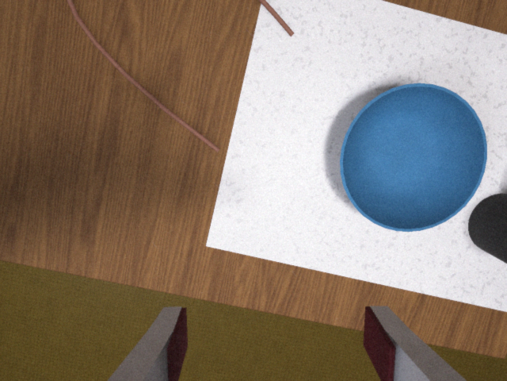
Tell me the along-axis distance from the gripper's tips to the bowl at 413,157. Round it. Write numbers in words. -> Twenty-eight centimetres
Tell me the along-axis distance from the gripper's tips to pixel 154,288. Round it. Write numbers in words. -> Twenty-eight centimetres
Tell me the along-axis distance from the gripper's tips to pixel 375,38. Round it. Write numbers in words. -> Twenty-eight centimetres
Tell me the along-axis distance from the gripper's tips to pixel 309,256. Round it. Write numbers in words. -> Twenty-eight centimetres
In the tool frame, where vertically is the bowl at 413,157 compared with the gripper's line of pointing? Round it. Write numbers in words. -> Four centimetres up
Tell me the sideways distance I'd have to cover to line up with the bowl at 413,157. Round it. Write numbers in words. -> Seventeen centimetres right
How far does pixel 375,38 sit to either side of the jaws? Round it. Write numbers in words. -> Twelve centimetres right
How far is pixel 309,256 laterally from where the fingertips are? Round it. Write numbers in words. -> Six centimetres right
